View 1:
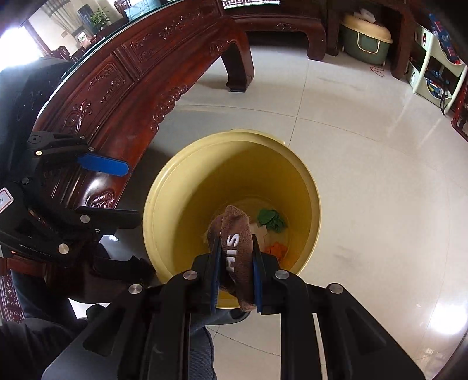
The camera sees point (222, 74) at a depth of eight hundred twenty-nine millimetres.
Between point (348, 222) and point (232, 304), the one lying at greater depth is point (348, 222).
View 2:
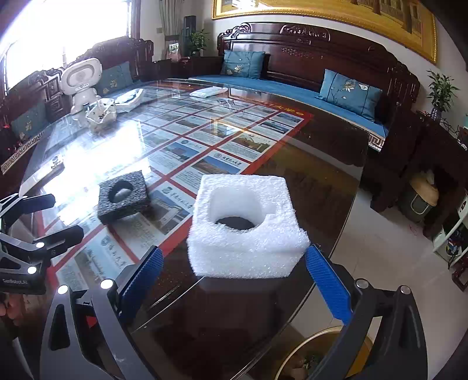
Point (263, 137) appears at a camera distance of three hundred forty-eight millimetres.
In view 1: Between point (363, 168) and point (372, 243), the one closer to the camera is point (372, 243).
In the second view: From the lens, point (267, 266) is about one hundred twenty-eight millimetres away.
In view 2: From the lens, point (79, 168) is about two hundred sixty millimetres away.
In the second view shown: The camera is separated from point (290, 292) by one hundred forty-one millimetres.
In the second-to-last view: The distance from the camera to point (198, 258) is ninety-five millimetres.
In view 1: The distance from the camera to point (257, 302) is seventy-two millimetres.
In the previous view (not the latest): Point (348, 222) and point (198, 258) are five hundred twelve millimetres apart.
